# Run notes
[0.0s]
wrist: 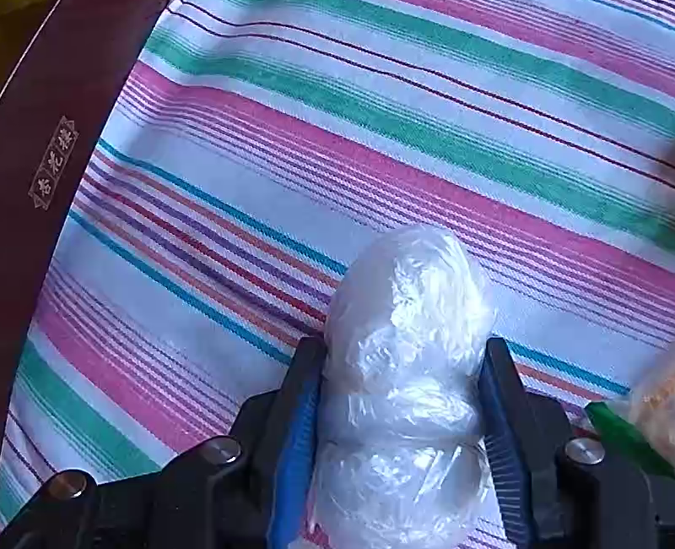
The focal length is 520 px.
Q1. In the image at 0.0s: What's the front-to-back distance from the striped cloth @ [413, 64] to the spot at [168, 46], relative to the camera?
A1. Approximately 1.3 inches.

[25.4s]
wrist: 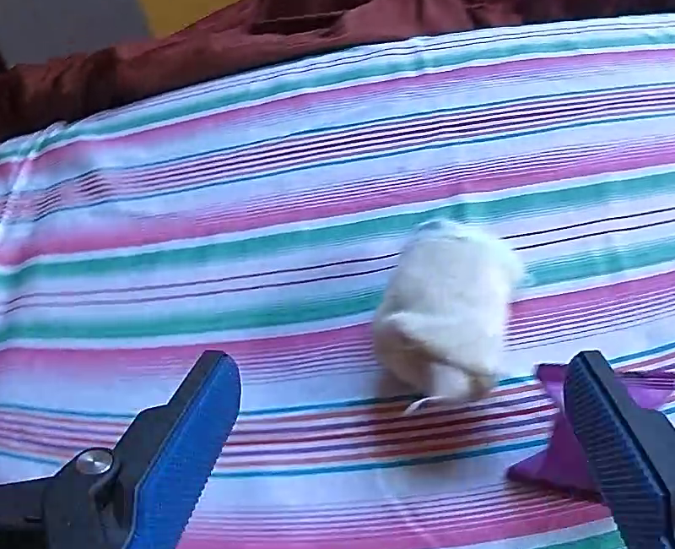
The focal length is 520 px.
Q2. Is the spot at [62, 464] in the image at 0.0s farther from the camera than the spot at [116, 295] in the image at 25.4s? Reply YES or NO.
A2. NO.

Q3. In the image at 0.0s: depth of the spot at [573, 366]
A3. Approximately 5.1 inches.

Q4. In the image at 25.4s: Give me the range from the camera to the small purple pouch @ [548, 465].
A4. Approximately 6.9 inches.

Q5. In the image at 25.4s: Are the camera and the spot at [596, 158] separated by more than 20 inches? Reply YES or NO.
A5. NO.

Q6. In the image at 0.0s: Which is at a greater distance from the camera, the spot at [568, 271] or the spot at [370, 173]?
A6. The spot at [370, 173].

